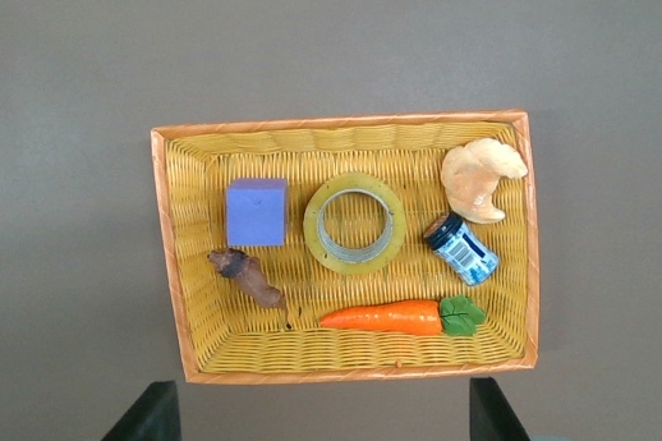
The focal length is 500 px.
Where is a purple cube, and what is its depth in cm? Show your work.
Location: (257, 201)
Edge pixels: (256, 179), (256, 244)
Apparent size = 244 - 179 = 65 px
Real size ≈ 7.0 cm
Depth = focal length · real size / apparent size = 500 · 7.0 / 65 = 53.8 cm
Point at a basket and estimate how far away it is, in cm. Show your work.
Location: (234, 341)
Edge pixels: (166, 258), (537, 239)
Apparent size = √((537 - 166)² + (258 - 239)²) = 371 px
Real size ≈ 39.2 cm
Depth = focal length · real size / apparent size = 500 · 39.2 / 371 = 52.8 cm
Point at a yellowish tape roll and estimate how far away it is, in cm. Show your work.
Location: (348, 261)
Edge pixels: (321, 186), (387, 262)
Apparent size = √((387 - 321)² + (262 - 186)²) = 101 px
Real size ≈ 11.0 cm
Depth = focal length · real size / apparent size = 500 · 11.0 / 101 = 54.5 cm
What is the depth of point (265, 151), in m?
0.556
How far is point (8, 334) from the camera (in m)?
0.602
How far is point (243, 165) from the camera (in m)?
0.568
